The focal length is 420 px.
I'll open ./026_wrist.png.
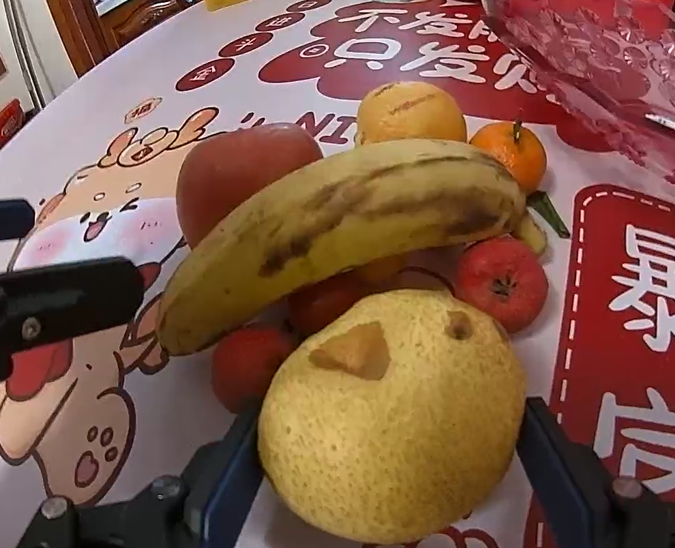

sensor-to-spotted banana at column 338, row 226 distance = 12.0 cm
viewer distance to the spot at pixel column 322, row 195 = 12.0 cm
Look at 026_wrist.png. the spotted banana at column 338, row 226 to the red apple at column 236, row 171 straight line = 5.7 cm
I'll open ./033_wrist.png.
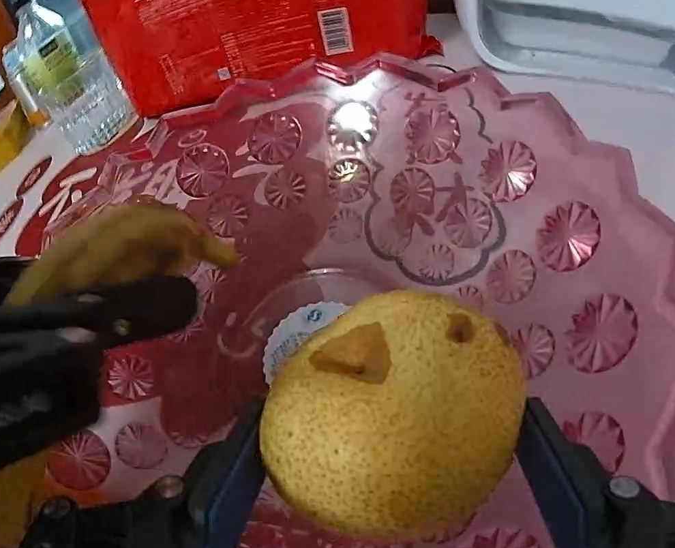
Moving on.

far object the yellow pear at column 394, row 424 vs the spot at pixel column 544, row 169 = the spot at pixel column 544, row 169
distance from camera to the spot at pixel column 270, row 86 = 21.1 cm
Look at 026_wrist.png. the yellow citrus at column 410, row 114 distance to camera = 16.5 cm
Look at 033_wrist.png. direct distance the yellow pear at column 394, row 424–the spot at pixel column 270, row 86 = 19.3 cm
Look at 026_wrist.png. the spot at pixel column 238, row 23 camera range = 45.0 cm
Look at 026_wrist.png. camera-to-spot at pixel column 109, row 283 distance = 9.6 cm
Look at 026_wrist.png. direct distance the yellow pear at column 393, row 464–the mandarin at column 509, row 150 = 14.5 cm
